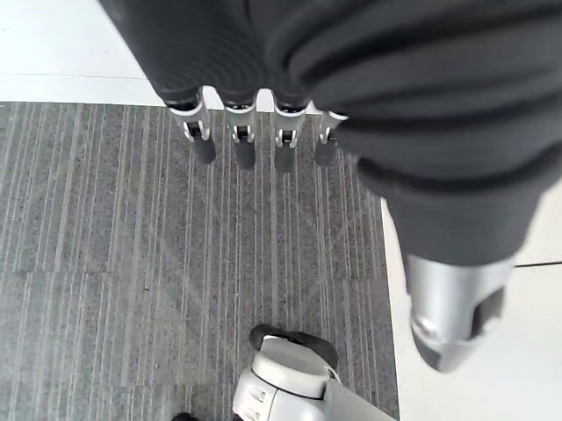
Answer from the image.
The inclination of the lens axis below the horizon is 75°.
